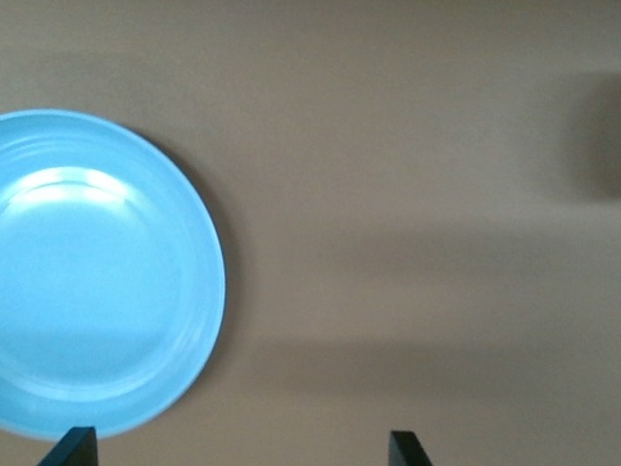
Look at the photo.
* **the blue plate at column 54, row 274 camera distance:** 30.2 centimetres
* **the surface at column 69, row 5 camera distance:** 29.2 centimetres
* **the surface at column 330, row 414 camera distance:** 33.1 centimetres
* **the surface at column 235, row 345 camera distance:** 32.2 centimetres
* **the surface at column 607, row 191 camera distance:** 32.8 centimetres
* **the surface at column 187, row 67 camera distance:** 30.1 centimetres
